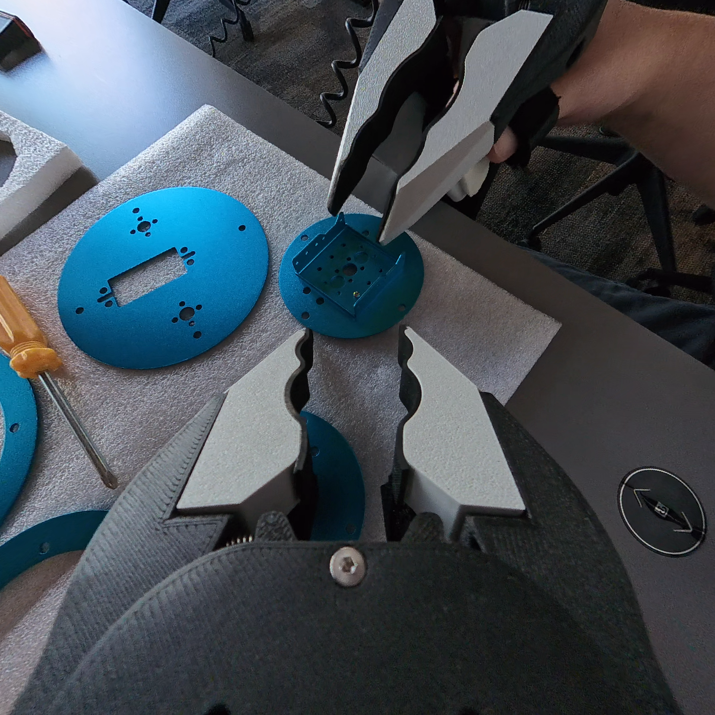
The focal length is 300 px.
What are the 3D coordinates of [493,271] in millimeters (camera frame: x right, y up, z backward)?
(77, 49, -170)

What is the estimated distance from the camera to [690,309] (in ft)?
0.964

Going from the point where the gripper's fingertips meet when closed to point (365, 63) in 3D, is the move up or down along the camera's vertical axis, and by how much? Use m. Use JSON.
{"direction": "up", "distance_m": 0.132}

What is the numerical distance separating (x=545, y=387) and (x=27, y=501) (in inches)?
9.84

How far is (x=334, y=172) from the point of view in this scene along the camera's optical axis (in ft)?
0.509

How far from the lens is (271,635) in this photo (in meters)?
0.043

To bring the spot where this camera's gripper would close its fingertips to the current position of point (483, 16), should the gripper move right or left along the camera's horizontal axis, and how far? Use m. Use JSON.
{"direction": "right", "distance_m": 0.060}

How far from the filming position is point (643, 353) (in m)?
0.153

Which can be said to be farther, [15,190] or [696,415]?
[15,190]

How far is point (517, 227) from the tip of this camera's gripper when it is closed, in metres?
1.118

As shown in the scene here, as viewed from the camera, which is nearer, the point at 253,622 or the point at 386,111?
the point at 253,622

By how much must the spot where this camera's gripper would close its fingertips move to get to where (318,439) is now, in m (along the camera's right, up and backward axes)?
(-0.017, -0.053, 0.013)

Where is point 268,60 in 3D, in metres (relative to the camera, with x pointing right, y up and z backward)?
(-0.392, 1.310, -1.325)

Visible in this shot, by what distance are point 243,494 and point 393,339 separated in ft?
0.358

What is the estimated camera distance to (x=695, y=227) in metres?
1.000

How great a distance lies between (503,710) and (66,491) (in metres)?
0.183

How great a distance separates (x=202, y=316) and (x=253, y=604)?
14.8cm

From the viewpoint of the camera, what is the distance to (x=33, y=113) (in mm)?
227

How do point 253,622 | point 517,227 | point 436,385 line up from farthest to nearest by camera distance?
point 517,227 → point 436,385 → point 253,622

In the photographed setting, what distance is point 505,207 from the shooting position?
1.055 meters

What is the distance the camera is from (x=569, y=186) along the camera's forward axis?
3.522 ft

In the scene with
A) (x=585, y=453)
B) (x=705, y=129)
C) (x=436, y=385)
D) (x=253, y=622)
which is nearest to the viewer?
(x=253, y=622)

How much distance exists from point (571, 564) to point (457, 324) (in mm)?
120

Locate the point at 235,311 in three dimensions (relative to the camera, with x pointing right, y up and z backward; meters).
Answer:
(-0.066, 0.025, -0.163)

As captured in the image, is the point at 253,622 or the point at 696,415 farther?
the point at 696,415

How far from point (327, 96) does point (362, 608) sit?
0.730 metres

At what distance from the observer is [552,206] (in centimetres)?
104.9
